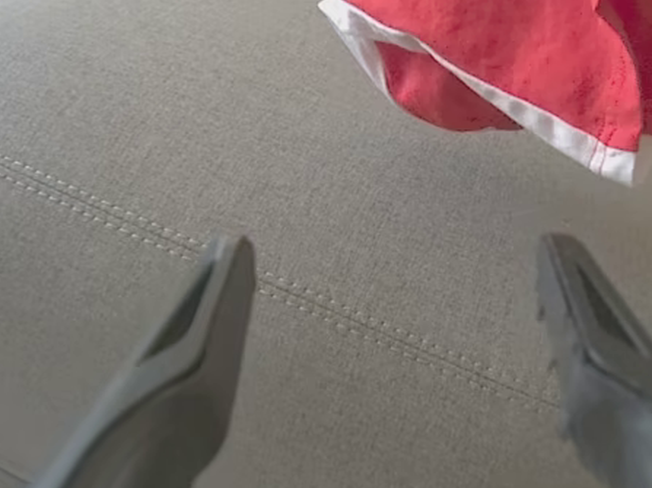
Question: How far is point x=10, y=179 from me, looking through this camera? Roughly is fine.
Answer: 38 centimeters

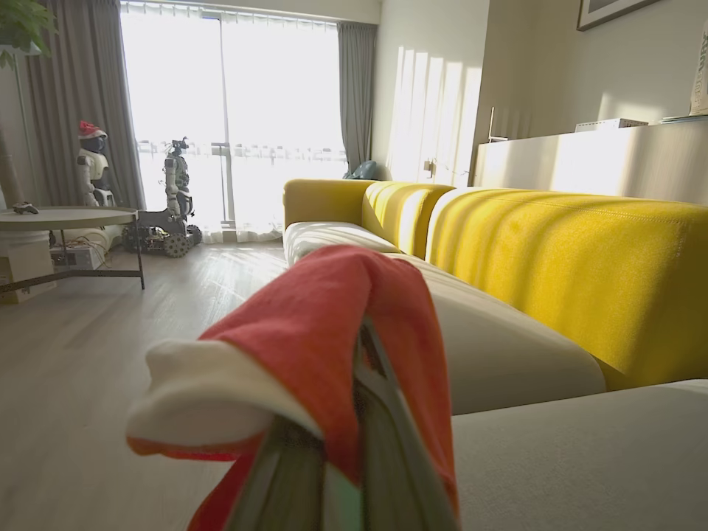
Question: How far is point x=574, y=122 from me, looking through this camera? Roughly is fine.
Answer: 164 centimeters

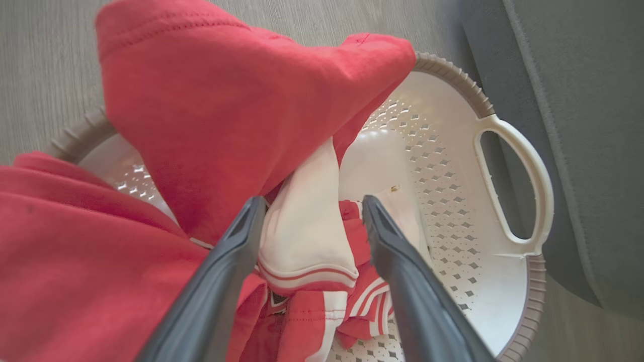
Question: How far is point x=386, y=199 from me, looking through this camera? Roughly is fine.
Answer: 26 centimeters

